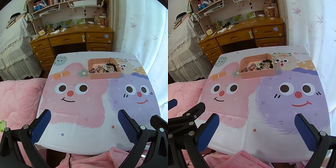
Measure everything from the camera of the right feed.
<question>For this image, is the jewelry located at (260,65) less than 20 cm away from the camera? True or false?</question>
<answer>False</answer>
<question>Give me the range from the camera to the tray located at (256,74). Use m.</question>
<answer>Looks like 0.436 m.</answer>
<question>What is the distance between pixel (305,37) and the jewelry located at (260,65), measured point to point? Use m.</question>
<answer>Best guess: 0.395 m.</answer>
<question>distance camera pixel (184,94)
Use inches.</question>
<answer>Pixel (184,94) sits about 29.7 in away.</answer>
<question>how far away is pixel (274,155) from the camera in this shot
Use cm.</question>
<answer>Around 22.5 cm.</answer>
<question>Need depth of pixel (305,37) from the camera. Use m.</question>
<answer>It's about 0.481 m away.</answer>
